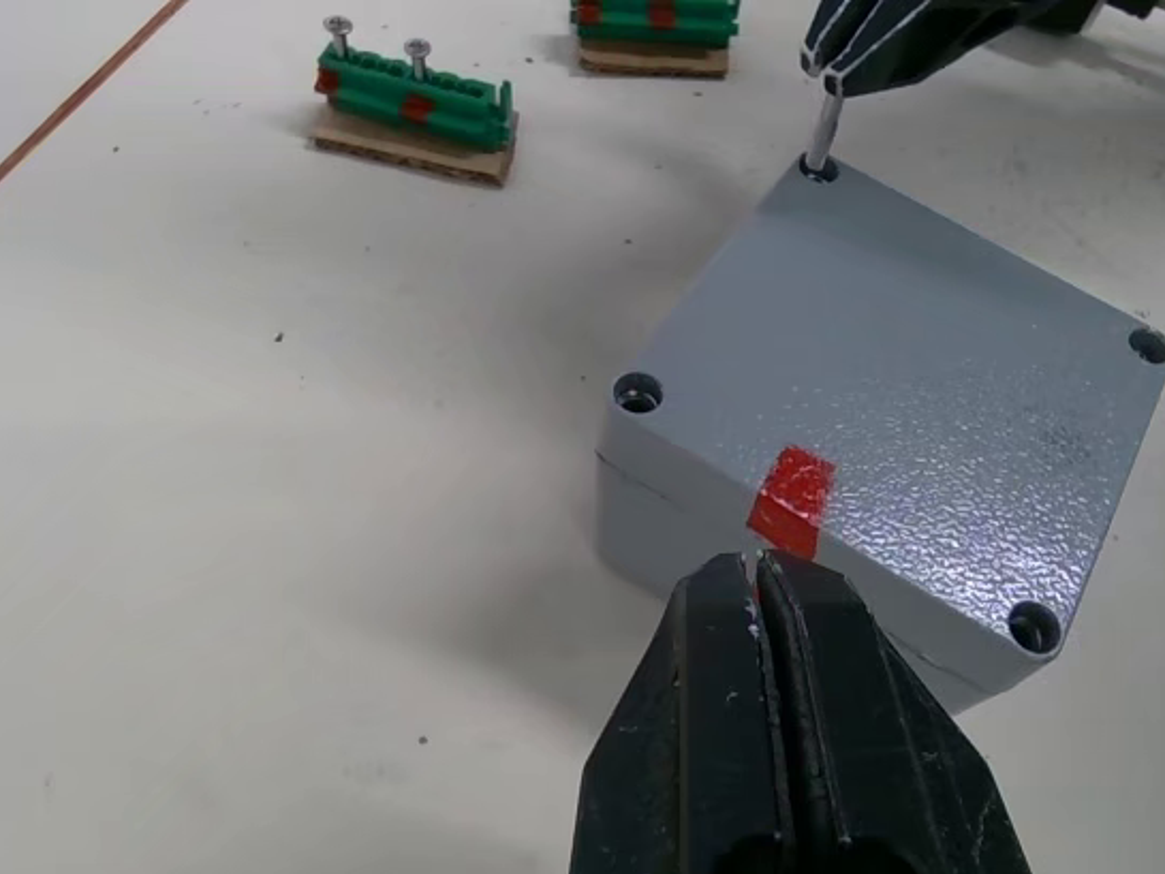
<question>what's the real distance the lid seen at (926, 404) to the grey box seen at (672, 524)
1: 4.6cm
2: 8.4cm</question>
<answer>1</answer>
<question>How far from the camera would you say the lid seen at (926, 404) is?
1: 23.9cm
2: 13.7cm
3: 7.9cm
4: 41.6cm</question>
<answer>2</answer>
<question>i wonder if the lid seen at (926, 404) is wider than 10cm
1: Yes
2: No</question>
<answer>2</answer>
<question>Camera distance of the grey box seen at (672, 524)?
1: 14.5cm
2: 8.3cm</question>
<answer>1</answer>
